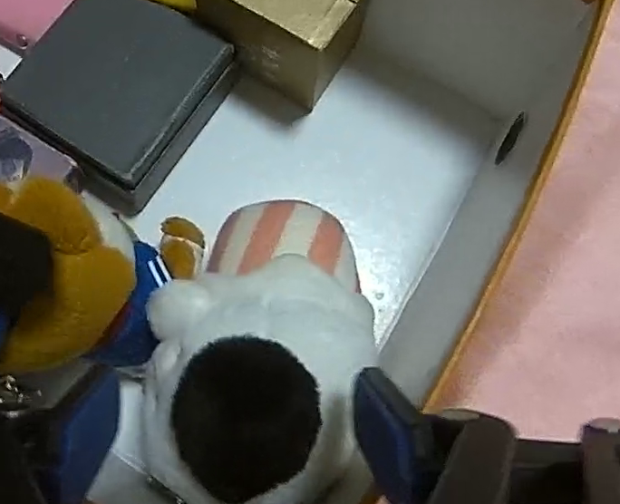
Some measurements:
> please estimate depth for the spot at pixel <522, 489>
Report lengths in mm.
89
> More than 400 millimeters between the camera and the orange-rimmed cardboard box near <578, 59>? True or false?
false
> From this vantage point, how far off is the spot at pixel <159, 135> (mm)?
248
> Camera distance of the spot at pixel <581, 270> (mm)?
251
